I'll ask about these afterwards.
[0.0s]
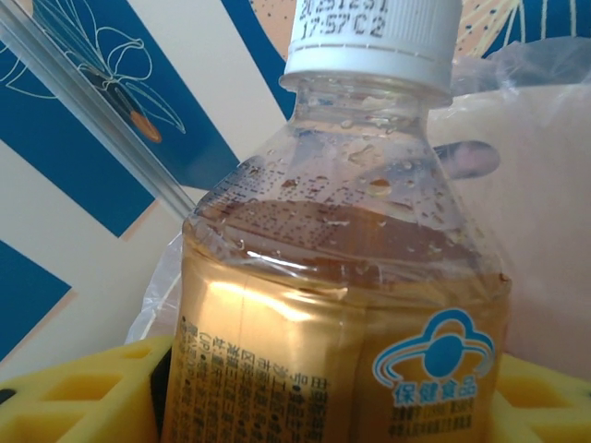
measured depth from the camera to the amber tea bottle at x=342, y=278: 5.2 cm
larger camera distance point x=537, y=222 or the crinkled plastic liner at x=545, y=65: point x=537, y=222
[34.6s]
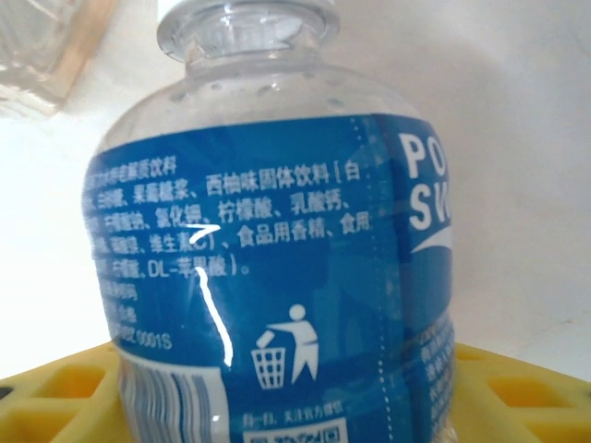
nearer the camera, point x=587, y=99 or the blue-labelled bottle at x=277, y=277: the blue-labelled bottle at x=277, y=277
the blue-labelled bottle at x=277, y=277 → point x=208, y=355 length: 1.5 cm
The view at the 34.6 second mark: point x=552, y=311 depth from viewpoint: 11.5 cm
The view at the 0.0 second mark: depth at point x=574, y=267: 20.9 cm
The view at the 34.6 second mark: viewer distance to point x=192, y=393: 5.4 cm
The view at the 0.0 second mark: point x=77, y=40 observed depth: 46.0 cm
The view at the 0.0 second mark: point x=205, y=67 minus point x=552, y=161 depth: 17.1 cm
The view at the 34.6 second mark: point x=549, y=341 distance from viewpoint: 11.7 cm
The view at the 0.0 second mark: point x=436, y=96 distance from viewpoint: 7.6 cm
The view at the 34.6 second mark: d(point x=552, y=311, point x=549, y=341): 1.0 cm
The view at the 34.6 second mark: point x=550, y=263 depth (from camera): 11.3 cm
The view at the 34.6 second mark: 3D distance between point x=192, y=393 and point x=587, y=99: 13.1 cm
